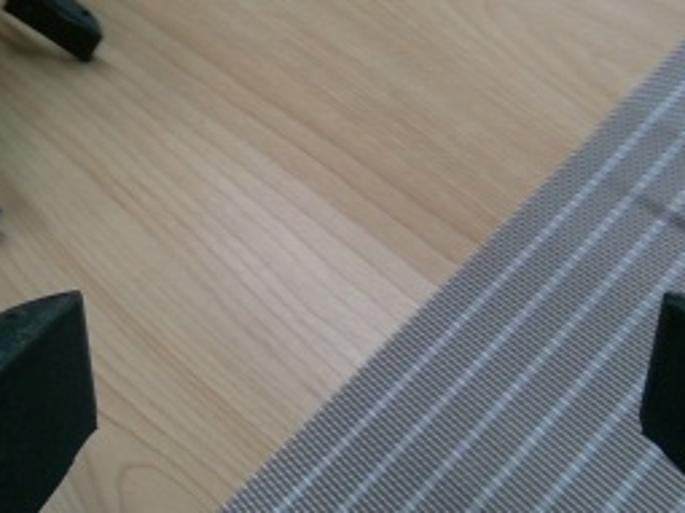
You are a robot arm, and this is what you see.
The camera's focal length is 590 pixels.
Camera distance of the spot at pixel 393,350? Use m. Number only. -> 0.184
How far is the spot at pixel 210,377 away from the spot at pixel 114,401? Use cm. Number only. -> 3.2
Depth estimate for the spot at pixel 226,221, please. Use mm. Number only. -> 215
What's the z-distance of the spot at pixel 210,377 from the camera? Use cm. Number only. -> 18.4
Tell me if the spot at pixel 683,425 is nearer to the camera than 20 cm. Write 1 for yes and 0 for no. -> 1
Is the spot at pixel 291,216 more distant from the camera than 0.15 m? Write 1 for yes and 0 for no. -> 1
